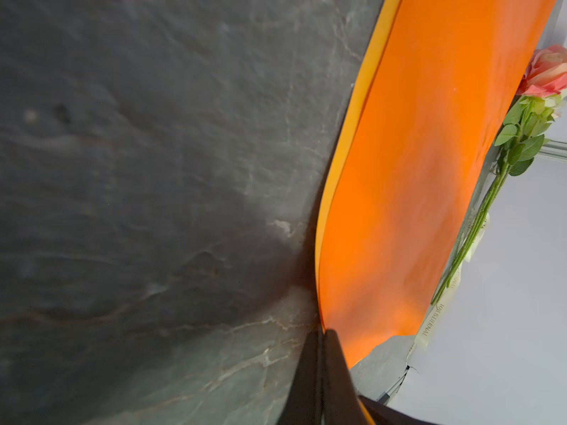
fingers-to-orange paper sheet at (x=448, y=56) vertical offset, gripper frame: Up by 9.8 centimeters.
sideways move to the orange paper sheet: Right by 7.1 centimeters.
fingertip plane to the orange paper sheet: 8.1 centimeters.
